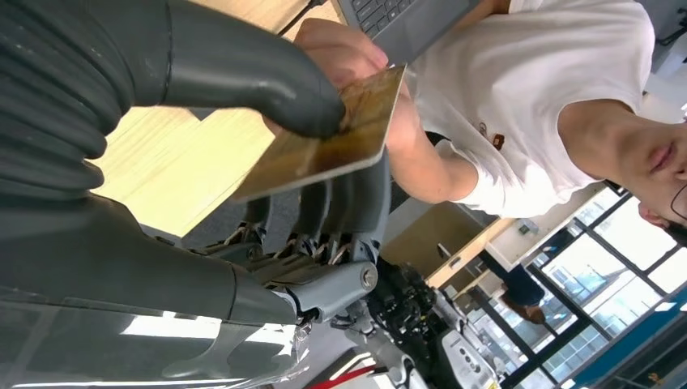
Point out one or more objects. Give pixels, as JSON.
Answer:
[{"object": "card", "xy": [334, 142]}]

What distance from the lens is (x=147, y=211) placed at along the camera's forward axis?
500 mm
